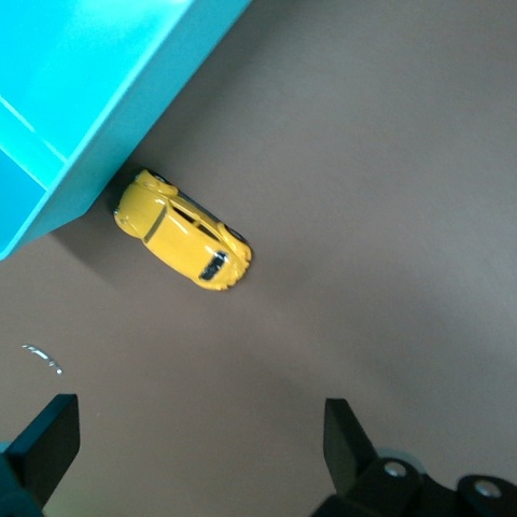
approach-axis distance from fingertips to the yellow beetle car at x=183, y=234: 0.139m.
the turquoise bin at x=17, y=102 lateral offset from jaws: Left by 0.152m.
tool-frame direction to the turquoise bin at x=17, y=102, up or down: Up.
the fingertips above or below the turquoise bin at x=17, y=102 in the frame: Below.
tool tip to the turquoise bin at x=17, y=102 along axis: 0.170m.
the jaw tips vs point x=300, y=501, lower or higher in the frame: Higher.
